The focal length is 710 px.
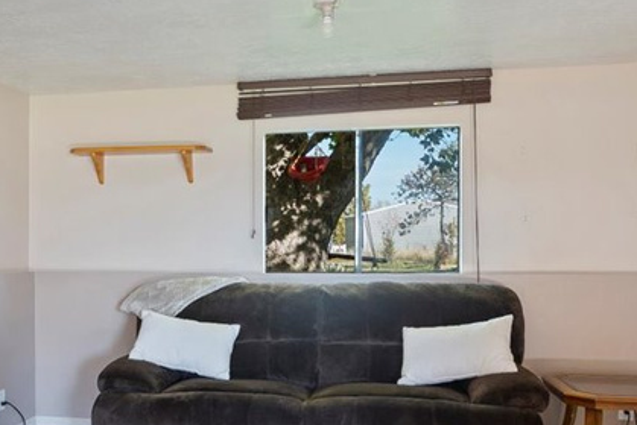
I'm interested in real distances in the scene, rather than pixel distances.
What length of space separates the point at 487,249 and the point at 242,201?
61.7 inches

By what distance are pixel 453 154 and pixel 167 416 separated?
2.41 meters

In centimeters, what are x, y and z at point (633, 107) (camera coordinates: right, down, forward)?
(181, -61, 453)

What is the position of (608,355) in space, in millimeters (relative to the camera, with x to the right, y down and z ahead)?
(1645, 844, 4404)

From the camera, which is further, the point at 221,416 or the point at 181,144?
the point at 181,144

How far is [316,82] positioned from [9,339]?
102 inches

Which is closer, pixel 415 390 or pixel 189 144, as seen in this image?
pixel 415 390

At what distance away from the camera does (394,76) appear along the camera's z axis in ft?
15.0

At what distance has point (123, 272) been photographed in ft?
15.4

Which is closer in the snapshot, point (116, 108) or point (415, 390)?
point (415, 390)

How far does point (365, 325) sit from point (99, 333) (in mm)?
1833

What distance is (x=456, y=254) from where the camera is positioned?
15.0 feet

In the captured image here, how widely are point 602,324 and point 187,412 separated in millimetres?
2493

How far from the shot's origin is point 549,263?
179 inches

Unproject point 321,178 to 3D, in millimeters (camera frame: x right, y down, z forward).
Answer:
(-11, -219, 4705)

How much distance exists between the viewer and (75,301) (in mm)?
4692

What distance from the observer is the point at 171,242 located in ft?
15.6

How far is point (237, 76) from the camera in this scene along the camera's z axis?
14.8 ft

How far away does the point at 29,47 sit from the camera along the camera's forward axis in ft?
12.1

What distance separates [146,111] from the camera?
188 inches

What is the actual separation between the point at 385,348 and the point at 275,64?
70.2 inches
